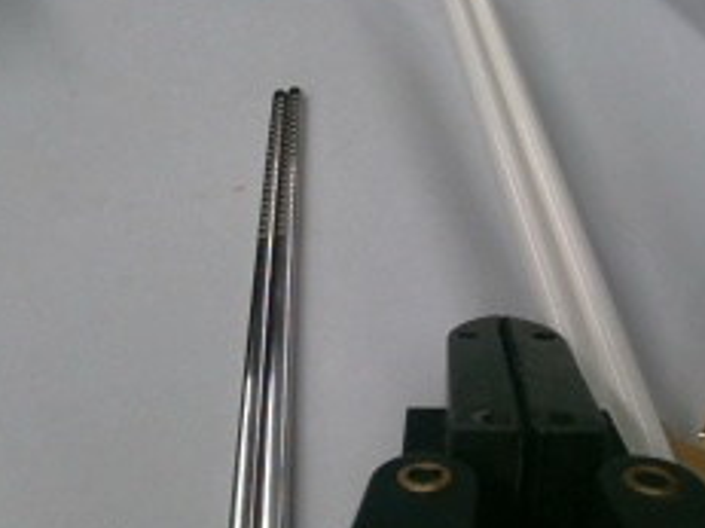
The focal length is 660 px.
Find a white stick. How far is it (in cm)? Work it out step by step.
Pixel: (569, 285)
Opposite edges: (517, 219), (568, 199)
Size in the image = √((568 - 517)² + (219 - 199)²) = 55 px
Actual size ≈ 1.1 cm
Depth = focal length · actual size / size in the image = 660 · 1.1 / 55 = 13.2 cm
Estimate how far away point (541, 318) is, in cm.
11.3
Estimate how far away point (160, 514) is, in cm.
12.0
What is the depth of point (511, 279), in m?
0.128
